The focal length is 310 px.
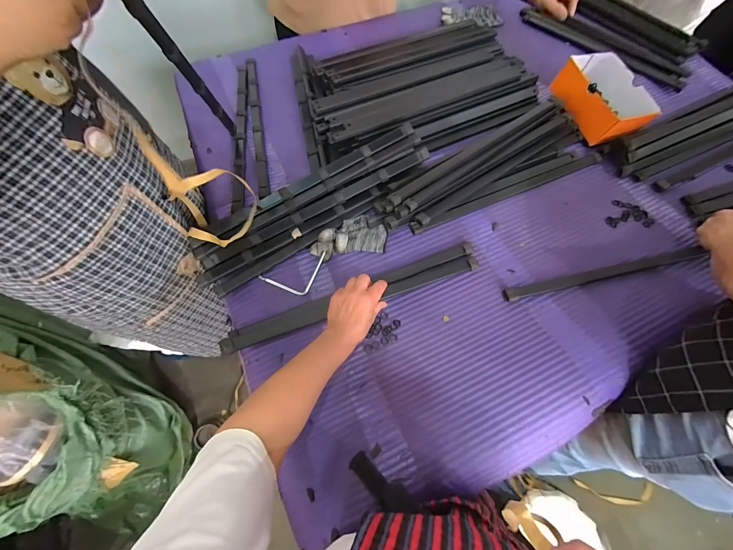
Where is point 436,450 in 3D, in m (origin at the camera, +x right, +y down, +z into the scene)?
(0.096, 0.243, 0.426)

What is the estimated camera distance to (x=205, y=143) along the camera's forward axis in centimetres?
68.0

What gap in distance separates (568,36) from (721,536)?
1686 millimetres

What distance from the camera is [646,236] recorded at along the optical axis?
58.7 centimetres

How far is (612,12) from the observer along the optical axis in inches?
33.90

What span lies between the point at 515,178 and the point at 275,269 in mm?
509

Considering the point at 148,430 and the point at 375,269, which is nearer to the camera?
the point at 375,269

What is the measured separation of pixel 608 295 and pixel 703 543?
49.17 inches

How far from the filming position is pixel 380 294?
48.5 cm

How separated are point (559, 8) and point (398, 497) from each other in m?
1.09

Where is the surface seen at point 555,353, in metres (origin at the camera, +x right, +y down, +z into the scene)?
(0.296, 0.124, 0.484)

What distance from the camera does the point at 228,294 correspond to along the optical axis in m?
0.52

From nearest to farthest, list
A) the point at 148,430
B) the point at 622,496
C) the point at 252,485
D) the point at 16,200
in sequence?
1. the point at 252,485
2. the point at 16,200
3. the point at 148,430
4. the point at 622,496

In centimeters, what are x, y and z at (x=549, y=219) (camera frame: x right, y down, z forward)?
(36.3, -10.9, 61.2)

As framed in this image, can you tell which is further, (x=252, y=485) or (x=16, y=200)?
(x=16, y=200)

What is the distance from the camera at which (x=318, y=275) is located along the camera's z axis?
55.4 cm

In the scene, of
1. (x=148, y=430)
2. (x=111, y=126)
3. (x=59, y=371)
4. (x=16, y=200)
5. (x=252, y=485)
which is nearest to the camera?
(x=252, y=485)

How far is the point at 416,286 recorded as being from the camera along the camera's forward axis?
55.4 cm

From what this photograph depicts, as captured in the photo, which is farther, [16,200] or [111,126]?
[111,126]

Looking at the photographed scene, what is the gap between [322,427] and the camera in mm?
450

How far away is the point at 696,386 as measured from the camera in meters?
0.39

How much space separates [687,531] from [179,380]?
1955 mm

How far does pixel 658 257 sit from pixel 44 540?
1952mm
